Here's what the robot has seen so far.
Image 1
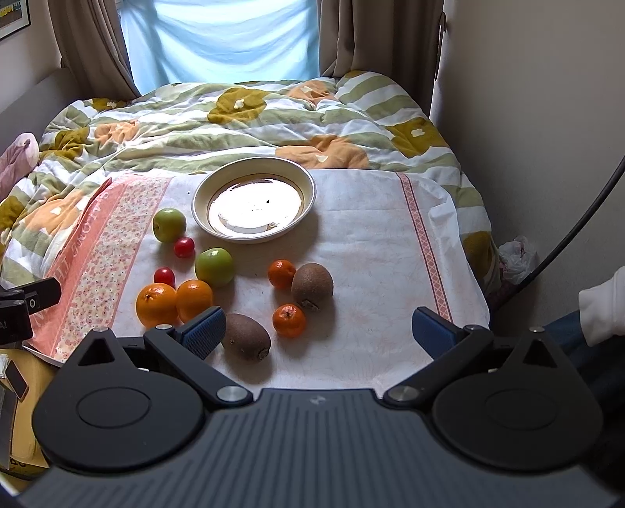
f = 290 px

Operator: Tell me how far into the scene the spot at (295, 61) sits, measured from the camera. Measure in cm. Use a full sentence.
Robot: Looking through the camera, the spot at (295, 61) is about 140 cm away.
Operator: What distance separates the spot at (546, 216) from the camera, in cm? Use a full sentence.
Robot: Seen from the camera, the spot at (546, 216) lies at a depth of 65 cm.
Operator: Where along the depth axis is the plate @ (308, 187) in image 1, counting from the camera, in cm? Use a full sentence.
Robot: The distance from the camera to the plate @ (308, 187) in image 1 is 47 cm.
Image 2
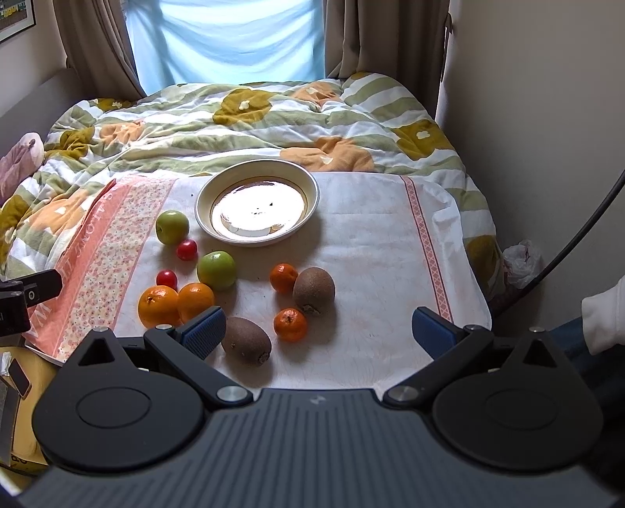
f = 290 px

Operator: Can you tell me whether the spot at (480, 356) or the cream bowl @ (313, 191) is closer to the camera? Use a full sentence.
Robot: Comparing the spot at (480, 356) with the cream bowl @ (313, 191), the nearer to the camera is the spot at (480, 356).
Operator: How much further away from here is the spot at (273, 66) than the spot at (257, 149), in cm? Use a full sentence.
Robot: How much farther the spot at (273, 66) is than the spot at (257, 149) from the camera: 53 cm.
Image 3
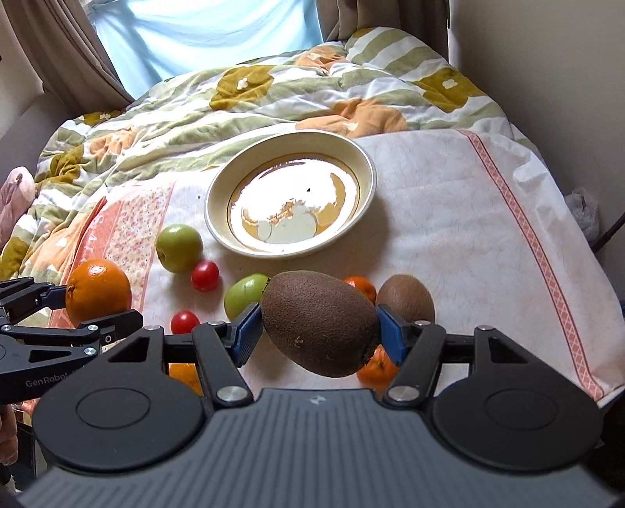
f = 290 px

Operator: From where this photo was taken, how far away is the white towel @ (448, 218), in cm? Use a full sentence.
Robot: The distance between the lens and the white towel @ (448, 218) is 30 cm.
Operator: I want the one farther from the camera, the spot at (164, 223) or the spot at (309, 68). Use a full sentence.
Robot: Of the two, the spot at (164, 223) and the spot at (309, 68), the farther is the spot at (309, 68).
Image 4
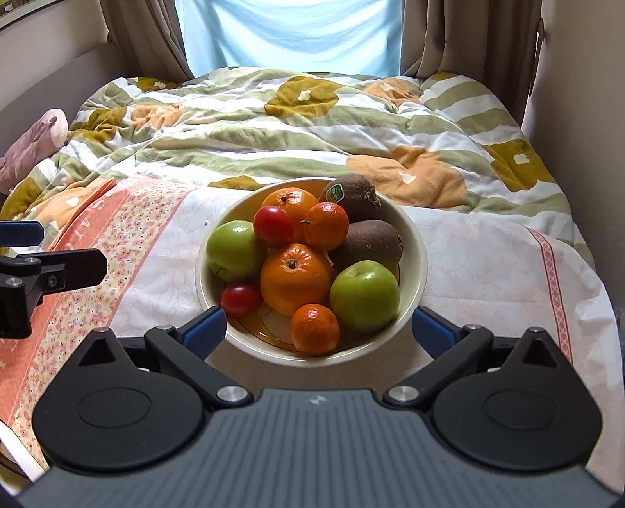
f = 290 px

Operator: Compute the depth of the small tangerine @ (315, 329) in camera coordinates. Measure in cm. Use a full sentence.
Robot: Along the camera's viewing axis, the small tangerine @ (315, 329) is 19 cm out.
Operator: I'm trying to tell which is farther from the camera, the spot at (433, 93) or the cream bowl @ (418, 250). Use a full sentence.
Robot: Seen from the camera, of the spot at (433, 93) and the cream bowl @ (418, 250) the further one is the spot at (433, 93).
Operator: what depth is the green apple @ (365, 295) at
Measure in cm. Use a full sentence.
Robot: The range from the camera to the green apple @ (365, 295) is 19 cm.
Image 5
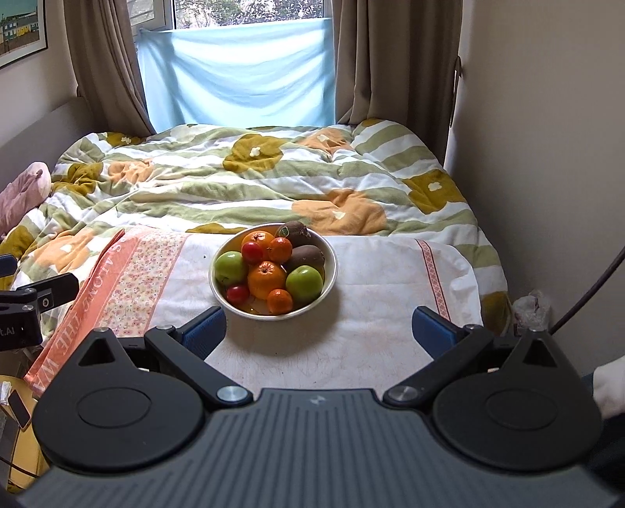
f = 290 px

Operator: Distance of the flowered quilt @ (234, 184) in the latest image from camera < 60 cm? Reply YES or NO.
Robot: NO.
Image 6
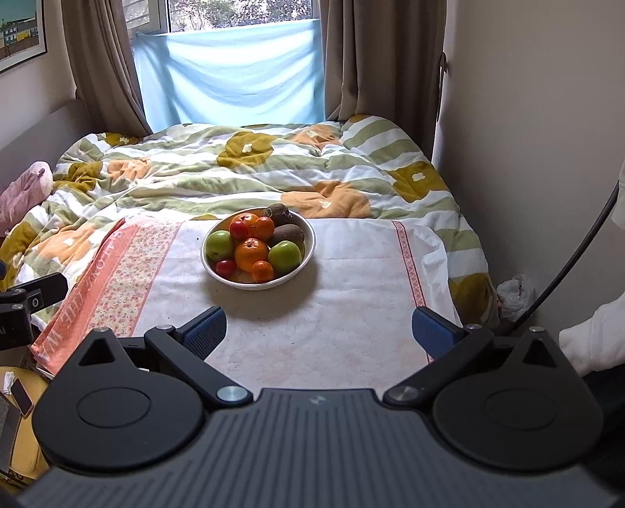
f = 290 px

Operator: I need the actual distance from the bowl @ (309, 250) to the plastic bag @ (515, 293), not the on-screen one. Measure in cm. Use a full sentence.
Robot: The vector from the bowl @ (309, 250) to the plastic bag @ (515, 293) has a length of 69 cm.
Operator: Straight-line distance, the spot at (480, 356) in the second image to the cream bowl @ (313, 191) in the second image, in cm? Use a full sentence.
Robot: The Euclidean distance from the spot at (480, 356) in the second image to the cream bowl @ (313, 191) in the second image measures 41 cm.
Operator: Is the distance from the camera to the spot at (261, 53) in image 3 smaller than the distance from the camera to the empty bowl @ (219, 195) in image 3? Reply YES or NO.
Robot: NO.
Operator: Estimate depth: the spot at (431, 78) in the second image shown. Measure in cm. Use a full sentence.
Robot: The spot at (431, 78) in the second image shown sits 124 cm from the camera.
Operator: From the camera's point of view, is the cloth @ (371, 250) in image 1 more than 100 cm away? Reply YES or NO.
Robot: NO.
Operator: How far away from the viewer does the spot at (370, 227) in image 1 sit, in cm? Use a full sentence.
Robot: The camera sees the spot at (370, 227) in image 1 at a depth of 45 cm.
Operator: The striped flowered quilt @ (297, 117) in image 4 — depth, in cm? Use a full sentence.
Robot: The striped flowered quilt @ (297, 117) in image 4 has a depth from the camera of 80 cm.
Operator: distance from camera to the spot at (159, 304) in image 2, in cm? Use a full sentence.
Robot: The distance between the lens and the spot at (159, 304) in image 2 is 31 cm.
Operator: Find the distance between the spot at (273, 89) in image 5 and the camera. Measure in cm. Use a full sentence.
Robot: The spot at (273, 89) in image 5 has a depth from the camera of 145 cm.
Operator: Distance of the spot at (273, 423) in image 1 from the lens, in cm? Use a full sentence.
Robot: The spot at (273, 423) in image 1 sits 5 cm from the camera.
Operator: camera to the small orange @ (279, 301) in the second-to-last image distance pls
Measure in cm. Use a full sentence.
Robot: Along the camera's viewing axis, the small orange @ (279, 301) in the second-to-last image is 38 cm out.
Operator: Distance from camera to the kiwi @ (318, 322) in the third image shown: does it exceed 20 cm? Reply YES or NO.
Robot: NO.
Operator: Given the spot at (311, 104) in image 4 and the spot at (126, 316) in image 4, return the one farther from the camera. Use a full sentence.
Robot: Of the spot at (311, 104) in image 4 and the spot at (126, 316) in image 4, the one farther from the camera is the spot at (311, 104) in image 4.
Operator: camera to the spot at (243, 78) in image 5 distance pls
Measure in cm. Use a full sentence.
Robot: The estimated depth of the spot at (243, 78) in image 5 from the camera is 140 cm.
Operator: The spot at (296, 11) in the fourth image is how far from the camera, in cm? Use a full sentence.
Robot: The spot at (296, 11) in the fourth image sits 107 cm from the camera.
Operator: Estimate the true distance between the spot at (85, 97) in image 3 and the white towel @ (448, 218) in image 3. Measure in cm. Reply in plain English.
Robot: Straight-line distance, the spot at (85, 97) in image 3 to the white towel @ (448, 218) in image 3: 180 cm.
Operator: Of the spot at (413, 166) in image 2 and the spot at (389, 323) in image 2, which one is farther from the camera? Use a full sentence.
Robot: Of the spot at (389, 323) in image 2 and the spot at (413, 166) in image 2, the one farther from the camera is the spot at (413, 166) in image 2.
